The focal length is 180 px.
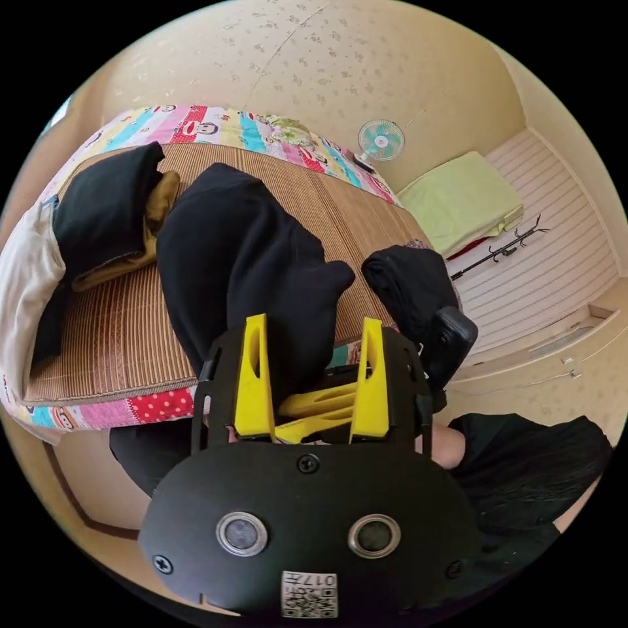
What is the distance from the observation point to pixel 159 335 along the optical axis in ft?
0.784

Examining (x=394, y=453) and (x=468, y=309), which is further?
(x=468, y=309)

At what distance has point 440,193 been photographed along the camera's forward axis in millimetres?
1536

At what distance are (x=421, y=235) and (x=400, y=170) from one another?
3.641ft

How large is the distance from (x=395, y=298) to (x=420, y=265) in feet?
0.915

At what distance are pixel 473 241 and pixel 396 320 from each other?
6.843 feet

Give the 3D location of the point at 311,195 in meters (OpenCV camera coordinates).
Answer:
(-0.021, -0.495, 0.632)

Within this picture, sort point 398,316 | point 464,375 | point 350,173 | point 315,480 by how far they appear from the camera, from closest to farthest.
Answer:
point 315,480, point 398,316, point 350,173, point 464,375

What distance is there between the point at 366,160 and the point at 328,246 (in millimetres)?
1414

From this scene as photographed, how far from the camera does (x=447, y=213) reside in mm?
1551

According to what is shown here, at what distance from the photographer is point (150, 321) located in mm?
237

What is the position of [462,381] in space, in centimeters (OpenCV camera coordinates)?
(132.7, 54.9, 131.1)

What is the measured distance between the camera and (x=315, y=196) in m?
0.643

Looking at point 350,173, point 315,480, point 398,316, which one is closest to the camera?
point 315,480

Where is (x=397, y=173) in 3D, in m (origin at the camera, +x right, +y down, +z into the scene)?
(0.898, -1.644, 1.547)

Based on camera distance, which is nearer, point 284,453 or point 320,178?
point 284,453

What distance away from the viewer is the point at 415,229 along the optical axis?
3.762 ft

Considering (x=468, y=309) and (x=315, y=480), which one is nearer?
(x=315, y=480)

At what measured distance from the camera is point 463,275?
71.81 inches

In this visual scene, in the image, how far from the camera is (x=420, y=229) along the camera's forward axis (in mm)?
1204

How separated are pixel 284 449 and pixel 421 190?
8.587 ft

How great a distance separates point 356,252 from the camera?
2.034 ft

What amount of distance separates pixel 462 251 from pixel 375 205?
170.0cm
